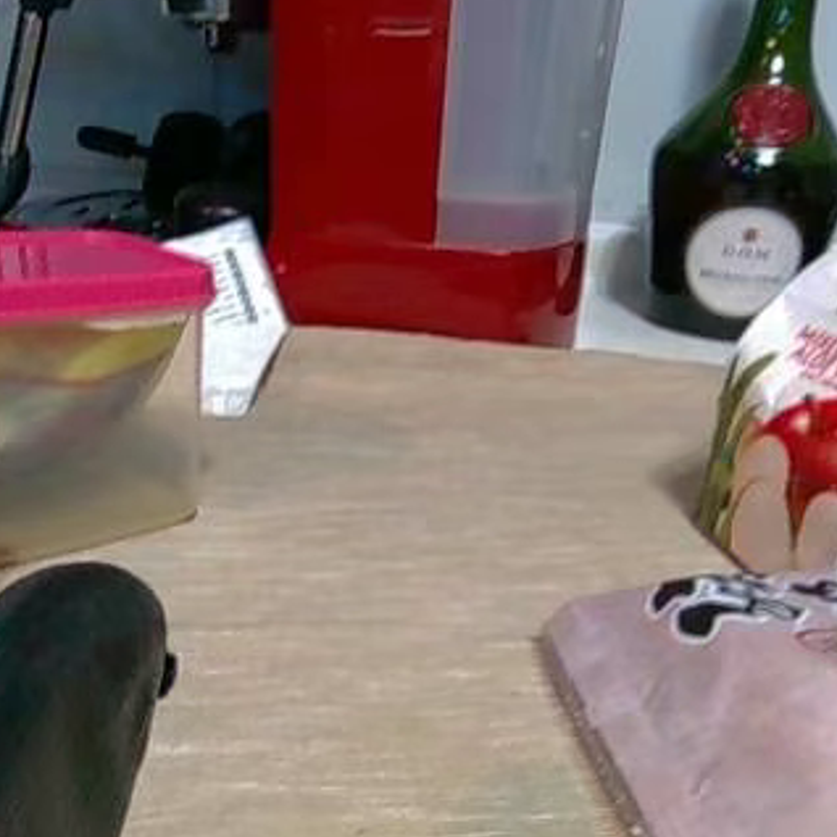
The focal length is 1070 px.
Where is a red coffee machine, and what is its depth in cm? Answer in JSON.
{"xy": [440, 40], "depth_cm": 40.5}
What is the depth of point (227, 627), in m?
0.24
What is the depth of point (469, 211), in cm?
43.2
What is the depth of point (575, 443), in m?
0.38
